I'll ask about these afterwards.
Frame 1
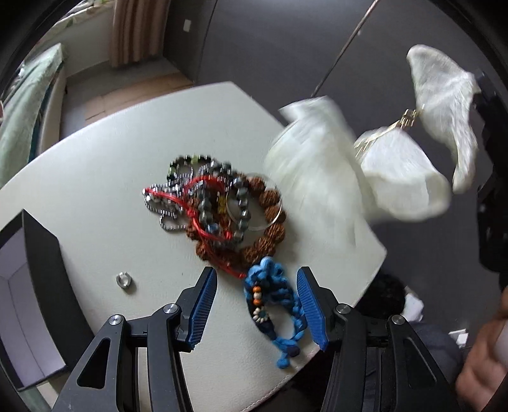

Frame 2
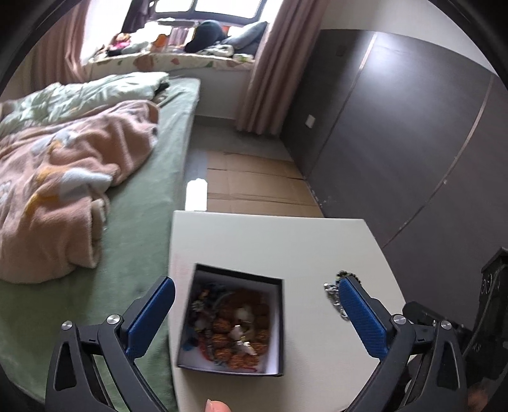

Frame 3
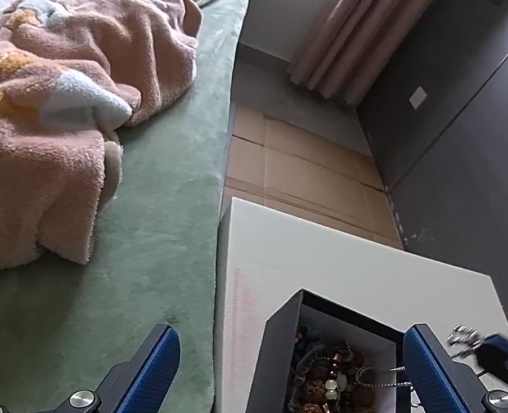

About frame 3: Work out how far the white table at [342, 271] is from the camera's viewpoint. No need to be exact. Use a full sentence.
The camera sees the white table at [342, 271] at a depth of 0.35 m.
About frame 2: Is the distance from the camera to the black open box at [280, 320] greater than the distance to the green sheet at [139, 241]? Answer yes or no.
No.
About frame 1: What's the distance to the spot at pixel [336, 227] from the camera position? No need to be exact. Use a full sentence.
The range from the camera to the spot at pixel [336, 227] is 0.20 m.
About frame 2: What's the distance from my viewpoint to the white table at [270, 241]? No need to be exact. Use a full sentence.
The camera depth at the white table at [270, 241] is 0.33 m.
